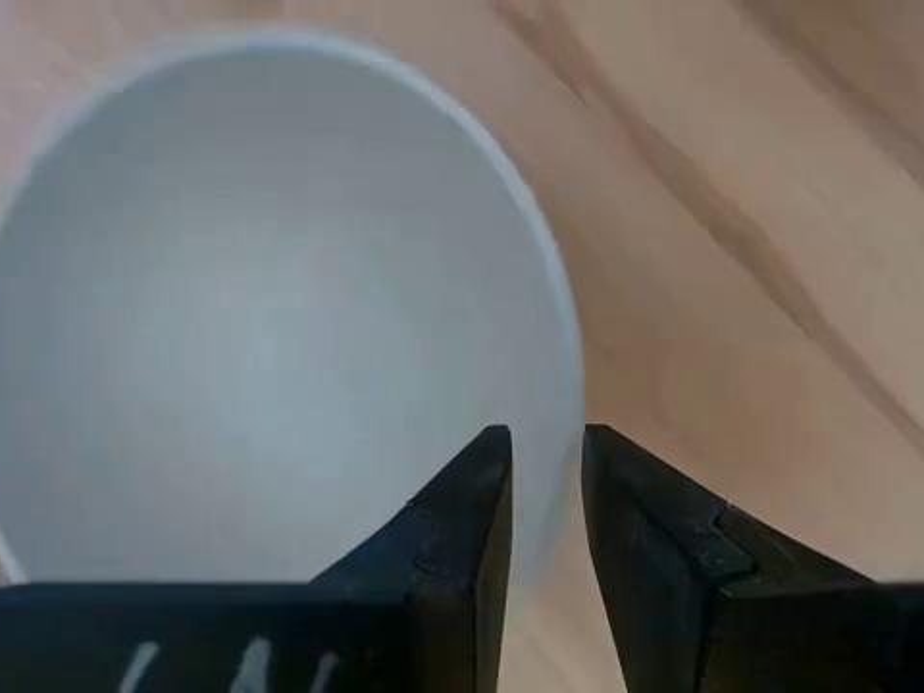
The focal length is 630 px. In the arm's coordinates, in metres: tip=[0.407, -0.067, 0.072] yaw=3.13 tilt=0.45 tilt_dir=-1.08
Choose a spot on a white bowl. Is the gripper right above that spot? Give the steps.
White bowl: pixel (272, 305)
Spot straight below the gripper: (591, 430)
Gap right in the image ≈ -0.093 m
Gap up in the image ≈ 0.037 m
Image right, in the arm's axes = (cos(yaw), sin(yaw)) = (cos(3.13), sin(3.13)) = (-1.000, 0.012)
Image up, in the arm's axes = (-sin(yaw), cos(yaw)) = (-0.012, -1.000)
Move = gap right · image right + gap up · image up = -0.093 · (-1.000, 0.012) + 0.037 · (-0.012, -1.000) = (0.093, -0.038) m
Target = tip + move = (0.407, -0.067) + (0.093, -0.038) = (0.500, -0.105) m
Length of the move = √(0.093² + (-0.038)²) = 0.100 m
Lined up (within 0.02 m)? 0.100 ≥ 0.02, so no
